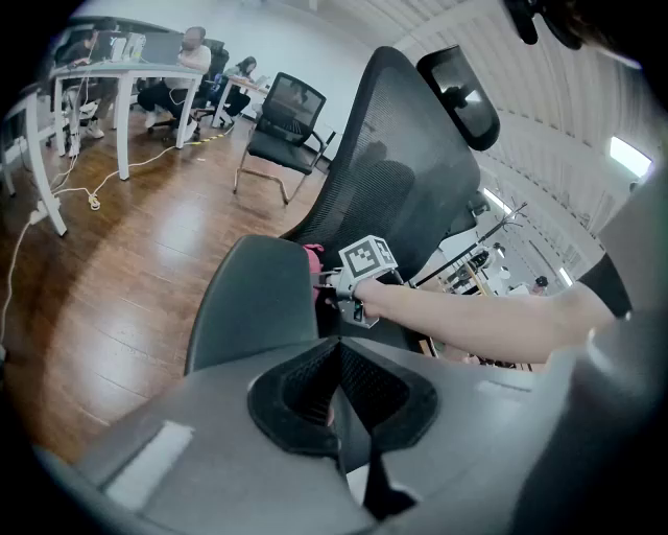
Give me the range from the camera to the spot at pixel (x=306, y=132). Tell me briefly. Close to 1.241 m.
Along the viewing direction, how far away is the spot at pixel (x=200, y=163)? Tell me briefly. Depth: 1.081 m.
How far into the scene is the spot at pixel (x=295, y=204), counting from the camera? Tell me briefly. The depth is 1.488 m.
